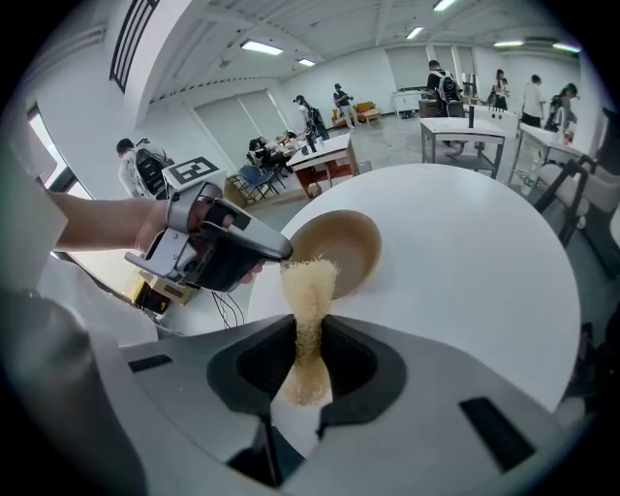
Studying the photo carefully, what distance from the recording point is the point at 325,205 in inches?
12.00

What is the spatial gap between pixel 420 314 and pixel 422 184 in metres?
0.228

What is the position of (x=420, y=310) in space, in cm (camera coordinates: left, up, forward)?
(-11.5, -6.7, 12.4)

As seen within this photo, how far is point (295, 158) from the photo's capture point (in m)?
1.299

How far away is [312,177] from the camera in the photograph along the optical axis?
5.318ft

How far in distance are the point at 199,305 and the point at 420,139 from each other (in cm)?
477.6

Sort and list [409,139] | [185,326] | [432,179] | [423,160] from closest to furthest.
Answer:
[432,179], [423,160], [185,326], [409,139]

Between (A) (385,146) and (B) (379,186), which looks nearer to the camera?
(B) (379,186)

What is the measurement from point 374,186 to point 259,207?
2.430 m

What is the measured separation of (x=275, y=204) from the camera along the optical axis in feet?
7.170

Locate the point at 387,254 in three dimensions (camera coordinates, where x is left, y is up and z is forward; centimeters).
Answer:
(-10.5, -1.1, 18.4)

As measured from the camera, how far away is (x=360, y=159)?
2403mm

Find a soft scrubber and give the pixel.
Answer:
(308, 286)

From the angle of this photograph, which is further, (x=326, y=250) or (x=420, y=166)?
(x=420, y=166)

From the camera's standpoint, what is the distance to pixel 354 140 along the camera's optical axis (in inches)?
123.30

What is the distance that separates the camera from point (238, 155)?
299.9 cm

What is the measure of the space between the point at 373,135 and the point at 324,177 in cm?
285.8

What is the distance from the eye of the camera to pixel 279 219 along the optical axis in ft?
6.148
